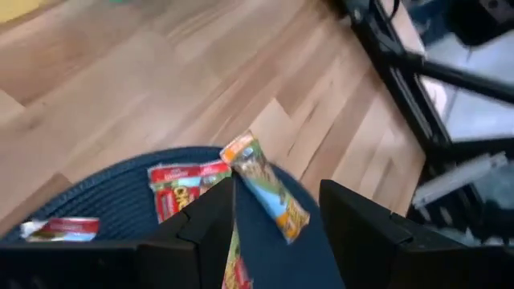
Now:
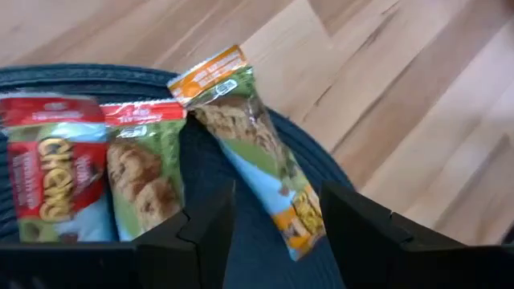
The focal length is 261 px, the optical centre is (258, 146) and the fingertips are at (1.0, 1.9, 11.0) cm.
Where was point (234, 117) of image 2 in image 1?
[253, 166]
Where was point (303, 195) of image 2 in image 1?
[291, 204]
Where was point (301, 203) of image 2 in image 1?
[290, 209]
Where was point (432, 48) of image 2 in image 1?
[341, 116]
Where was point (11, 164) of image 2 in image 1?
[160, 201]
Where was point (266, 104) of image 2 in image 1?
[266, 158]
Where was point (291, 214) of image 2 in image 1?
[286, 216]
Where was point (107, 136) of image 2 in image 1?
[199, 182]
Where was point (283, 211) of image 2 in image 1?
[282, 215]
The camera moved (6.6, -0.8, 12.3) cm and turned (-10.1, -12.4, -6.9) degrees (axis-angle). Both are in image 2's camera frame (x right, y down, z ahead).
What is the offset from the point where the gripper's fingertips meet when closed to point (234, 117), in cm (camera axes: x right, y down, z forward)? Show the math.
Match in image 1: (253, 166)
Lens distortion: small
Corrected for the turn = (253, 166) rotated by (10.1, 12.4, 6.9) degrees = (311, 122)
Shift in x = 311 - 234 = 77 px
Pixels from centre = 311 - 258 = 53 px
Depth = (focal length * move right - pixels from centre * move ahead) / shift = (261 * 6.6 - 53 * 12.3) / 77 = (1722.6 - 651.9) / 77 = 1070.7 / 77 = 13.9 cm
Right of the camera = (x - centre x) * depth / focal length = (234 - 258) * 13.9 / 261 = -1.3 cm
Down from the camera = (y - centre y) * depth / focal length = (117 - 146) * 13.9 / 261 = -1.5 cm
From the fingertips = (right, down, depth) - fingertips = (-1.3, -1.5, 13.9) - (1.0, 1.9, 11.0) = (-2.3, -3.4, 2.9) cm
If I closed now, would that point be between the fingertips? no
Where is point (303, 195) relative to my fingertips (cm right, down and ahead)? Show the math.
Match in image 1: (291, 204)
Lens distortion: small
Corrected for the turn = (291, 204) rotated by (10.1, 12.4, 6.9) degrees = (345, 166)
Shift in x = 345 - 303 = 42 px
Pixels from centre = 345 - 258 = 87 px
Depth = (focal length * move right - pixels from centre * move ahead) / shift = (261 * 6.6 - 87 * 12.3) / 42 = (1722.6 - 1070.1) / 42 = 652.5 / 42 = 15.5 cm
Right of the camera = (x - centre x) * depth / focal length = (303 - 258) * 15.5 / 261 = 2.7 cm
Down from the camera = (y - centre y) * depth / focal length = (195 - 146) * 15.5 / 261 = 2.9 cm
From the fingertips = (right, down, depth) - fingertips = (2.7, 2.9, 15.5) - (1.0, 1.9, 11.0) = (1.7, 1.0, 4.5) cm
If I closed now, would that point be between the fingertips? no
